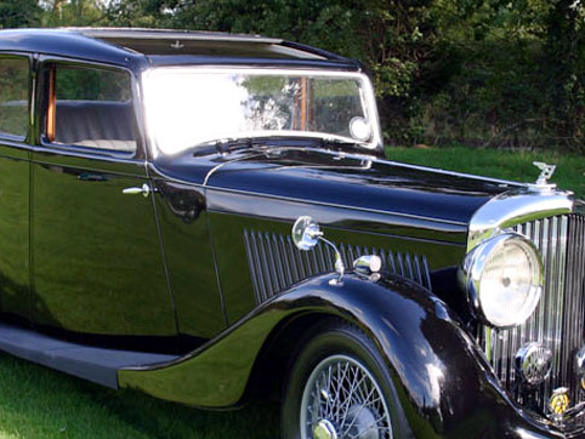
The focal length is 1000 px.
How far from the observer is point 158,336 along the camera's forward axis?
15.8 ft

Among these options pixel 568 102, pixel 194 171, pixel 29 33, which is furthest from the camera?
pixel 568 102

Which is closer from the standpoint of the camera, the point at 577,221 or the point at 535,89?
the point at 577,221

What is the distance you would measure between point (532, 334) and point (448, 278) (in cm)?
41

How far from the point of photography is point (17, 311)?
5.45 metres

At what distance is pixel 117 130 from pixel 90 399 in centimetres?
139

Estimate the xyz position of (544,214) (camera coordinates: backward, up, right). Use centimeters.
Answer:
(-371, 2, 95)

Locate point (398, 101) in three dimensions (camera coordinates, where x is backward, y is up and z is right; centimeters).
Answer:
(-2009, 237, 214)

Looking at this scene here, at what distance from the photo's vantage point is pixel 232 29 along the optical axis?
767 inches

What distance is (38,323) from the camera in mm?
5353

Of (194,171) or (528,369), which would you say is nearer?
(528,369)

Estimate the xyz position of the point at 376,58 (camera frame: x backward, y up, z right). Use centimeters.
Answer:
(-2009, 322, 169)

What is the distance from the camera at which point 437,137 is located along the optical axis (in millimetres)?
18807

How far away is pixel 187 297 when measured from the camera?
183 inches

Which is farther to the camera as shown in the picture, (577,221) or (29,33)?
(29,33)

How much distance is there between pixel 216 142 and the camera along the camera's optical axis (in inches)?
186

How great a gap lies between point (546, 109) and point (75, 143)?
14.0 meters

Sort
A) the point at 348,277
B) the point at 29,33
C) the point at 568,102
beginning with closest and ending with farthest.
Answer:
the point at 348,277 → the point at 29,33 → the point at 568,102

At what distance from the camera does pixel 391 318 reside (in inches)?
131

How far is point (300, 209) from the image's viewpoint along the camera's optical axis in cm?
415

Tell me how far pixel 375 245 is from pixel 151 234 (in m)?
1.24

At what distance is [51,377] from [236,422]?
1.23 m

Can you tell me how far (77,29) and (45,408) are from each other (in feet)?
6.56
